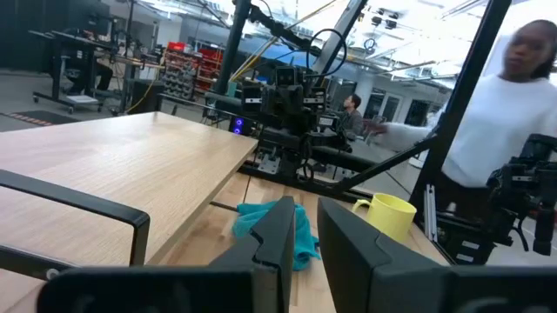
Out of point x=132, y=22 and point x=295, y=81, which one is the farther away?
Point x=132, y=22.
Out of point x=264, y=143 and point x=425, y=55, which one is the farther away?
Point x=425, y=55.
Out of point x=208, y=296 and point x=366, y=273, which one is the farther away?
Point x=366, y=273.
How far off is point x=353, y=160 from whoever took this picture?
750 millimeters.
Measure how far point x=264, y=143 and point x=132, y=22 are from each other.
3786 millimeters.
